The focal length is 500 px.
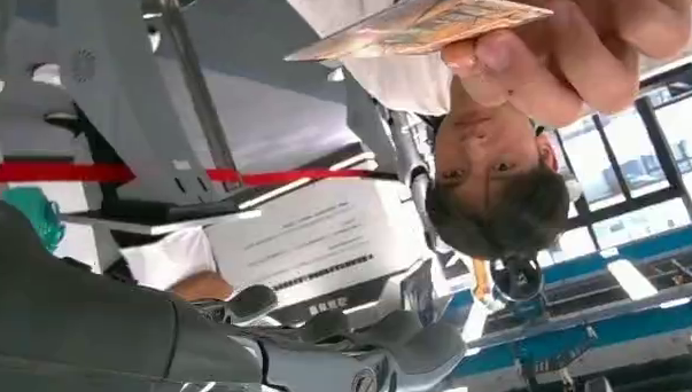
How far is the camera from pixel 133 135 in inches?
51.50

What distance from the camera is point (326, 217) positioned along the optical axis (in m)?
7.513

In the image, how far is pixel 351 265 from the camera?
760.5cm

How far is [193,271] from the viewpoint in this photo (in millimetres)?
2129

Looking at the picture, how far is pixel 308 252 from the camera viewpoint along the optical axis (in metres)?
7.610

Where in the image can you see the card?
(418,24)

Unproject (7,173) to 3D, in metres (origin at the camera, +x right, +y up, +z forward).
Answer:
(-0.737, 0.049, 1.052)

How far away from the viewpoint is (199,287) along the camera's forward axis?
2.113 metres

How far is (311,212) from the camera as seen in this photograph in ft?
24.669

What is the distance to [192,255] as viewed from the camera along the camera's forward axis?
2.134 meters

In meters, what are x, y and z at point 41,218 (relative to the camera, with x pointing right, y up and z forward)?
(-1.355, -0.100, 2.162)
